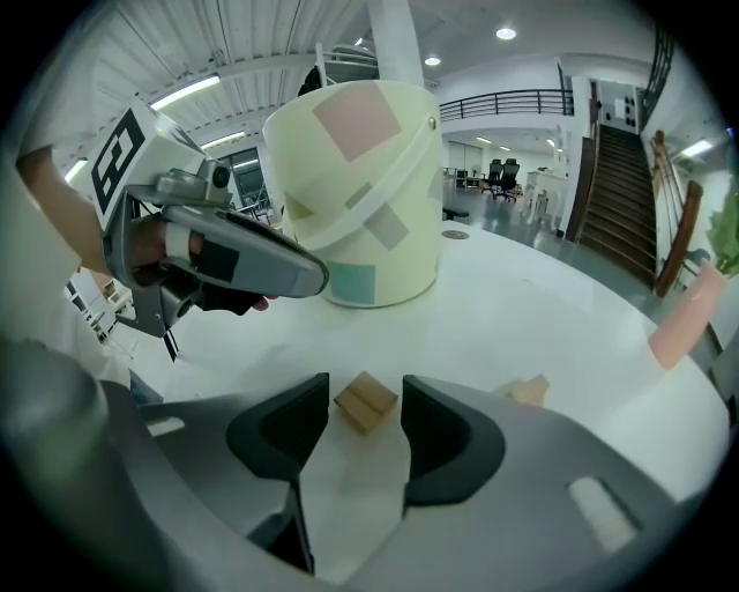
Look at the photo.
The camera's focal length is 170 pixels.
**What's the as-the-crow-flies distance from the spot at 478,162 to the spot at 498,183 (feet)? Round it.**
About 4 ft

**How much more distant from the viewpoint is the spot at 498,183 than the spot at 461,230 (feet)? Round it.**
About 10 ft

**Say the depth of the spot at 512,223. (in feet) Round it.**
About 6 ft

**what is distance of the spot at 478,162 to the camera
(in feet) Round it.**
About 13 ft

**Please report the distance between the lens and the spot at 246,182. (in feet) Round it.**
About 12 ft

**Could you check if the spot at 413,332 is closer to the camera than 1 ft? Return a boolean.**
True

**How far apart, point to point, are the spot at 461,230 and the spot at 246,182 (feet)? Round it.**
About 18 ft

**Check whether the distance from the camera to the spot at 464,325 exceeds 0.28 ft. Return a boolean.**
True

